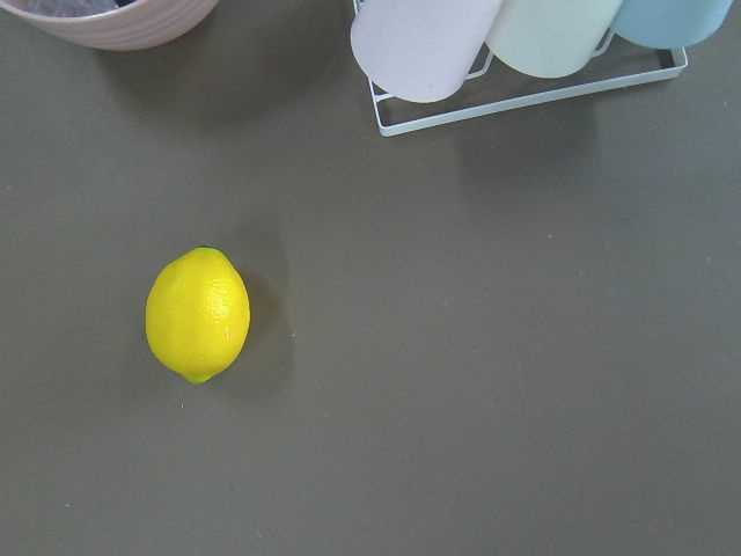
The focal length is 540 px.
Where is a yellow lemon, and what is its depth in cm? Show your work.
Location: (197, 301)
Opposite edges: (167, 266), (227, 366)
Span in the image = √((227 - 167)² + (366 - 266)²) = 117 px
True span ≈ 7.7 cm
Depth = focal length · true span / span in the image = 540 · 7.7 / 117 = 35.5 cm
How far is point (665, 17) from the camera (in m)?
0.299
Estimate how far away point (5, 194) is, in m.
0.429
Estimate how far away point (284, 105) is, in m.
0.423
